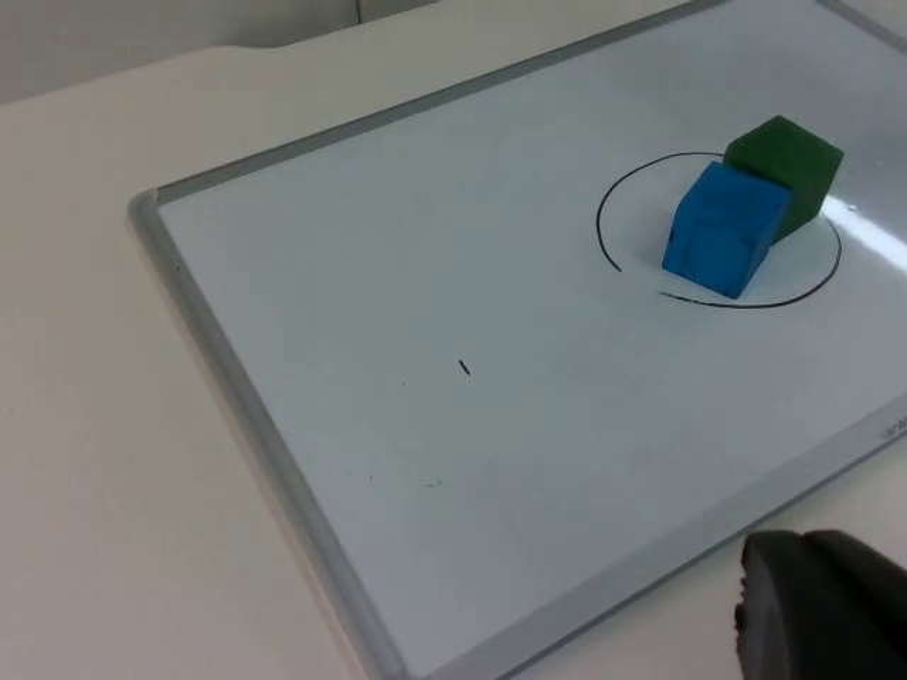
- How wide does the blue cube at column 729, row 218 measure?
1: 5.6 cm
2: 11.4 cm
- 1
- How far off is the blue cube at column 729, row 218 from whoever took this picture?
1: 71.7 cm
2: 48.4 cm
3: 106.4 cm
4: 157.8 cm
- 2
